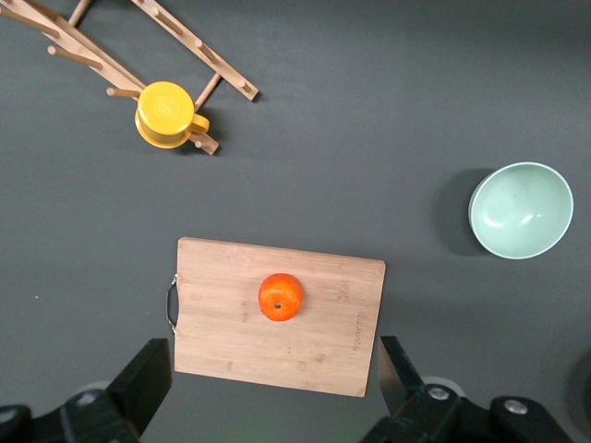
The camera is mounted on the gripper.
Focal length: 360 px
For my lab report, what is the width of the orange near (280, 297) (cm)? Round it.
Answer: 7 centimetres or so.
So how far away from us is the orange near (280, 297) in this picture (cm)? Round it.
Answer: Around 52 centimetres.
